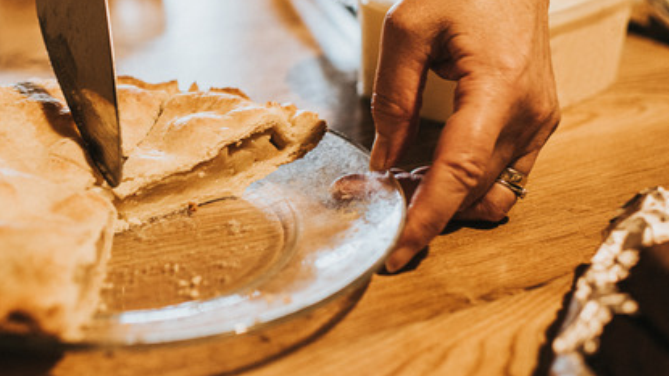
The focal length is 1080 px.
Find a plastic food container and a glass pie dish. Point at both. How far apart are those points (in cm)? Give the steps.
Plastic food container: pixel (571, 18), depth ≈ 58.1 cm
Glass pie dish: pixel (208, 259), depth ≈ 45.0 cm
Gap in the image plane ≈ 22.7 cm
Depth gap = 58.1 - 45.0 = 13.1 cm
Straight-line distance = sqrt(gap in the image plane^2 + depth gap^2) = sqrt(22.7^2 + 13.1^2) = 26.2 cm
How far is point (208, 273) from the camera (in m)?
0.440
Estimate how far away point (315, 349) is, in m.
0.406
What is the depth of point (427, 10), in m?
0.480
